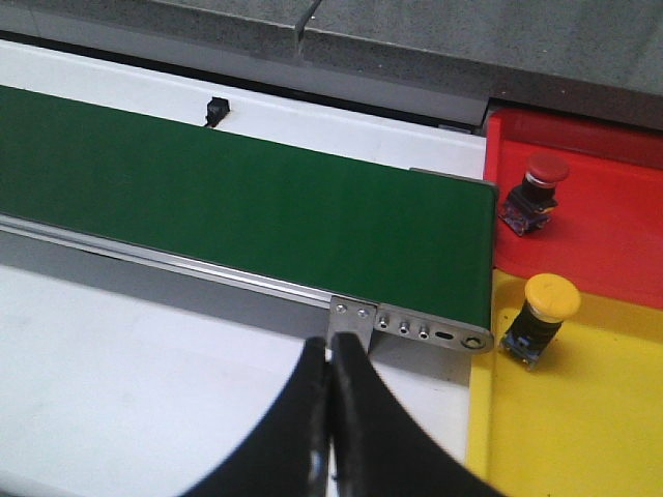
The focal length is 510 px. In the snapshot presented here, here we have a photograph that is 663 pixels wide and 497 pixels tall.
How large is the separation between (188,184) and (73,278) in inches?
5.15

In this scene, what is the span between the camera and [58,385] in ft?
1.234

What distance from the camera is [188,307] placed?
0.427 meters

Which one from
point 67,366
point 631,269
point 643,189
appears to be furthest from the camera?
point 643,189

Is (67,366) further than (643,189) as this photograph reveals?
No

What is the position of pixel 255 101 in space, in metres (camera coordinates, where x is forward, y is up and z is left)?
(0.629, 0.166, 0.090)

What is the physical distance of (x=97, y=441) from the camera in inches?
13.80

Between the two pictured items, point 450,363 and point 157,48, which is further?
point 157,48

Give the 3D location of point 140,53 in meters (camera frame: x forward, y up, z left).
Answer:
(0.659, 0.235, 0.241)

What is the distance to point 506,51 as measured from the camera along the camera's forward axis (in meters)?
0.554

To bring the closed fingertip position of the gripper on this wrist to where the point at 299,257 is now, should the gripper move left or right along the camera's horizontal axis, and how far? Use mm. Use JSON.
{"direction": "left", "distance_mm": 24}

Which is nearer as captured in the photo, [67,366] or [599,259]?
[67,366]

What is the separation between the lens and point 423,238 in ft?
1.302

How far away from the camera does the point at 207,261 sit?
371 millimetres

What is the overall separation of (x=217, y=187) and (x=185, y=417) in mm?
179

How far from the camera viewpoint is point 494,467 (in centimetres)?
34.8

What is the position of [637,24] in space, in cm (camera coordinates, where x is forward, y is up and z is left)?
(62.5, 25.8, -37.6)

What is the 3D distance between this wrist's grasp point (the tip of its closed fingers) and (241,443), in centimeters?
4.6

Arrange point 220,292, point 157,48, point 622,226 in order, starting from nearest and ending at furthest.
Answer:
point 220,292
point 622,226
point 157,48

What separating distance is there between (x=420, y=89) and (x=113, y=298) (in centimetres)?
39.5

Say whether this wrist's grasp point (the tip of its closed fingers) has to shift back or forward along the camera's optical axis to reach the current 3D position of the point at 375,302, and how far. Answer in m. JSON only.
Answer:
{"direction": "forward", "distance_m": 0.238}

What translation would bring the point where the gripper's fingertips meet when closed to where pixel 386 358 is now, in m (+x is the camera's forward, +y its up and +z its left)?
(0.286, -0.064, -0.043)

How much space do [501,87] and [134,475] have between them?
1.617ft

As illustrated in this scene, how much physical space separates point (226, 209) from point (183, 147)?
8.8 centimetres

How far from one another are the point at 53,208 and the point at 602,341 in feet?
1.479

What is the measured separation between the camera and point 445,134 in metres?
0.605

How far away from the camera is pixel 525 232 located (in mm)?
491
